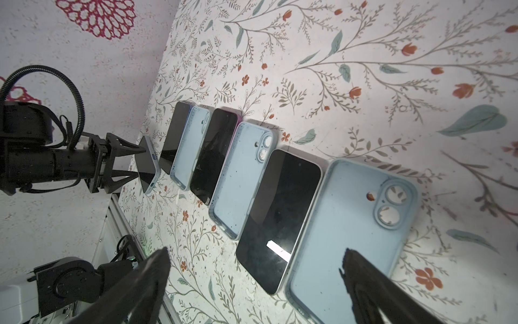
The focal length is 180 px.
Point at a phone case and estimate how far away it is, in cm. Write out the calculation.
Location: (182, 169)
Edge pixels: (178, 185), (201, 107)
Size in pixels = √((201 − 178)² + (185 − 107)²) = 81 px
Real size ≈ 15.2 cm
Depth = focal length × real size / size in pixels = 180 × 15.2 / 81 = 33.8 cm
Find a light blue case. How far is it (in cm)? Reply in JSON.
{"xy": [346, 224], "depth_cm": 17.3}
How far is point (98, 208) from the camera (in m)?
0.583
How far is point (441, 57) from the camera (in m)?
0.153
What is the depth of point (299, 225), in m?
0.192
